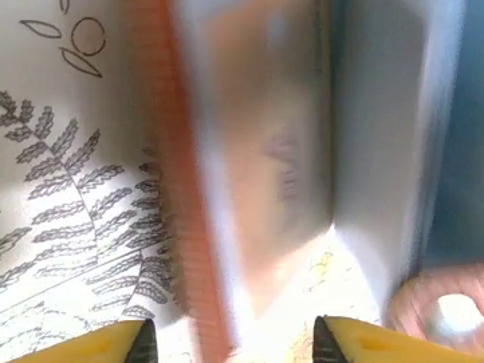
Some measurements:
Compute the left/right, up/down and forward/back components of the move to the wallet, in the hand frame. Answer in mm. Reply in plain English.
To get to the wallet: 18 millimeters right, 20 millimeters up and 48 millimeters forward.

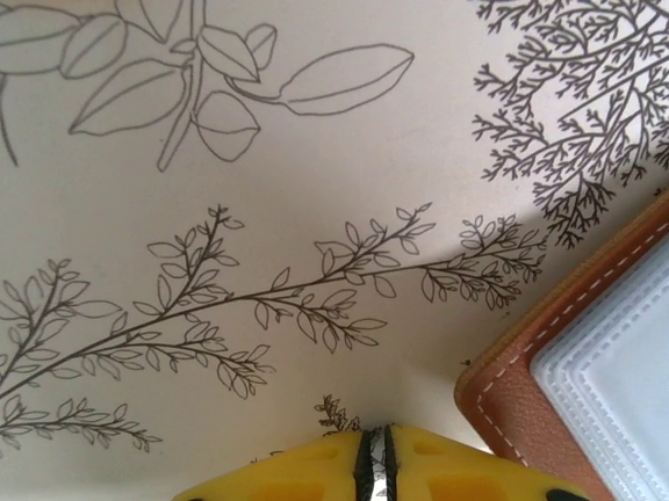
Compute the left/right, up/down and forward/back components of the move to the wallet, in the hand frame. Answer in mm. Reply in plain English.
To get to the wallet: 40 millimeters right, 19 millimeters up and 6 millimeters back.

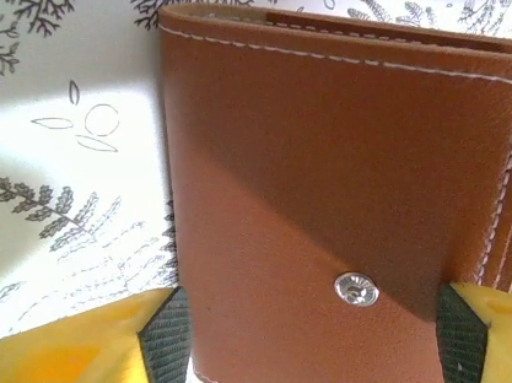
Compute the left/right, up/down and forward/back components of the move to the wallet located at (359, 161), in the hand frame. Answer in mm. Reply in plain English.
To get to the wallet: 8 millimeters right, 27 millimeters up and 10 millimeters forward.

